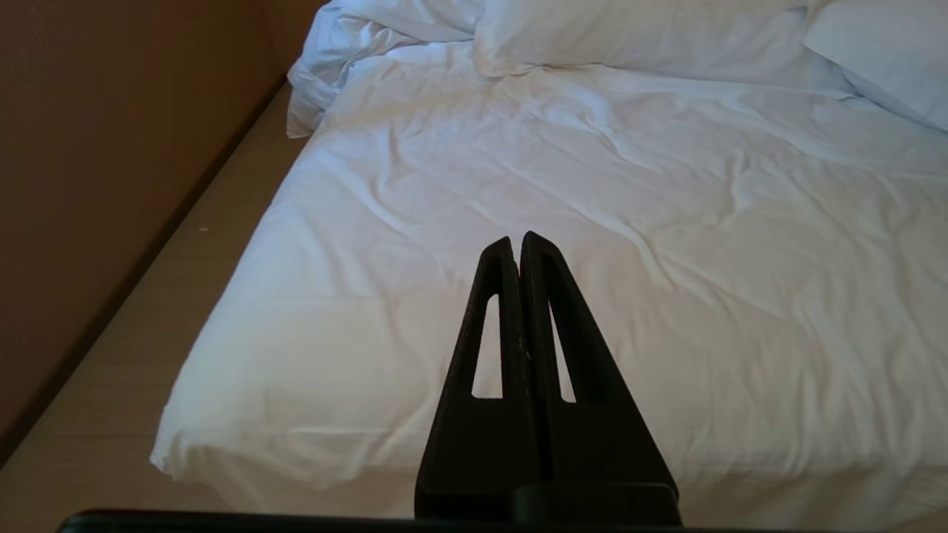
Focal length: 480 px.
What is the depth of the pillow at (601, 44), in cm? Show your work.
Real size ≈ 64.8 cm
Edges: (475, 44), (802, 44)
Apparent size = 802 - 475 = 327 px
Distance = focal length · real size / apparent size = 480 · 64.8 / 327 = 95.1 cm
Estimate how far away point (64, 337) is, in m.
1.20
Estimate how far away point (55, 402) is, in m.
1.15
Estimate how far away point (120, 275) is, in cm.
139.0
